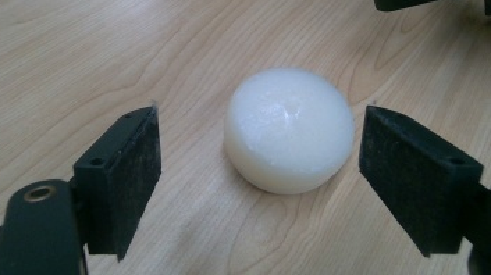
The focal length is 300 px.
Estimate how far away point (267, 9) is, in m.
0.24
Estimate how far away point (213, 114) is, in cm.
18.8
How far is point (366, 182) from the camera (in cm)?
16.7
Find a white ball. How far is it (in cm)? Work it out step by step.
Pixel: (290, 122)
Endpoints: (224, 131), (353, 131)
Size in the image = 353 - 224 = 129 px
True size: about 6.4 cm
Depth = focal length * true size / size in the image = 300 * 6.4 / 129 = 14.9 cm
